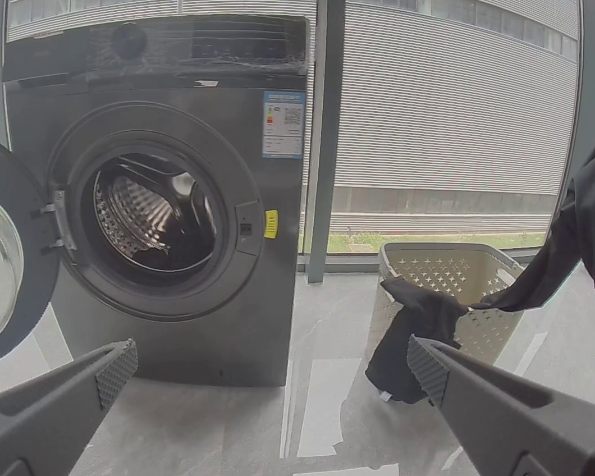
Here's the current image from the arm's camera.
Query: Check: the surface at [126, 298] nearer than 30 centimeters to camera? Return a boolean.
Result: False
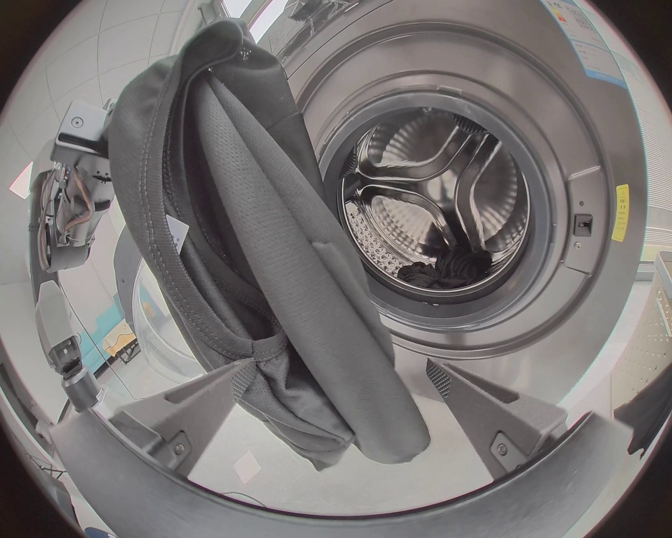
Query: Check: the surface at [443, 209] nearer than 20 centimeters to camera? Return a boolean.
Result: False
